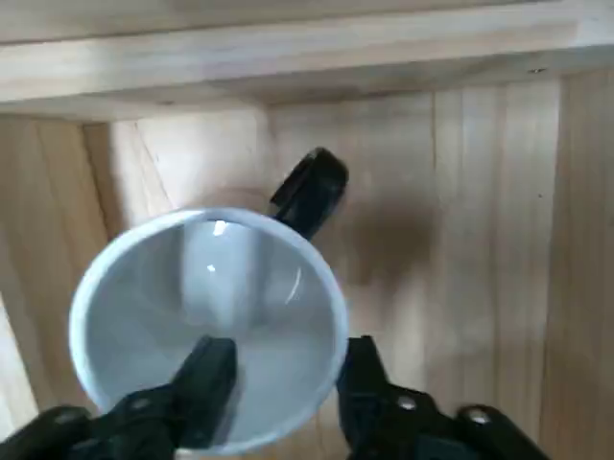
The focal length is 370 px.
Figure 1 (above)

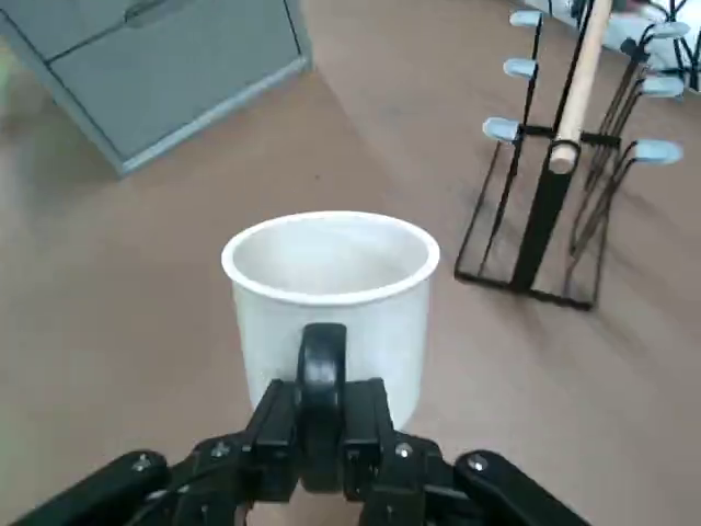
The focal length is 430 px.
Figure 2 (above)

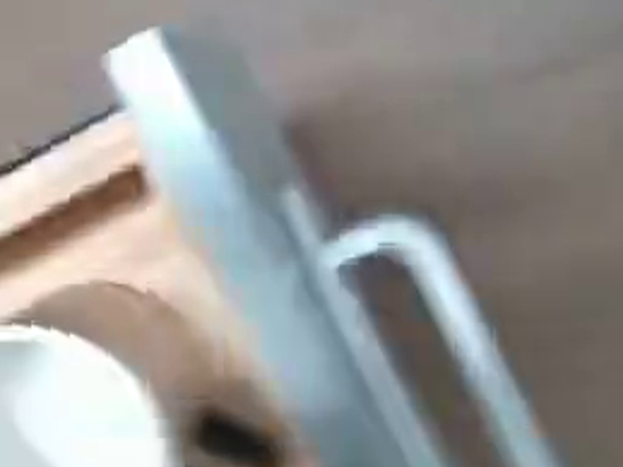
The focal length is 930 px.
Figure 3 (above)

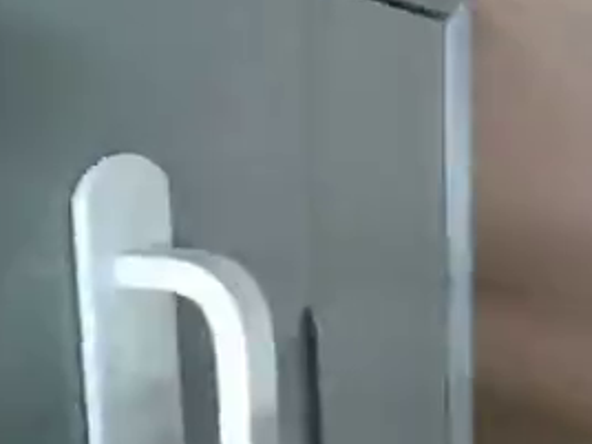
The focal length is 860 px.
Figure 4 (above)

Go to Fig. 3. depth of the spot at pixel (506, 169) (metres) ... 0.523
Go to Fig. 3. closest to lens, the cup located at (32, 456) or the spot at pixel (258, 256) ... spot at pixel (258, 256)
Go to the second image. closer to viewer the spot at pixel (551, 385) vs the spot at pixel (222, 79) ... spot at pixel (551, 385)
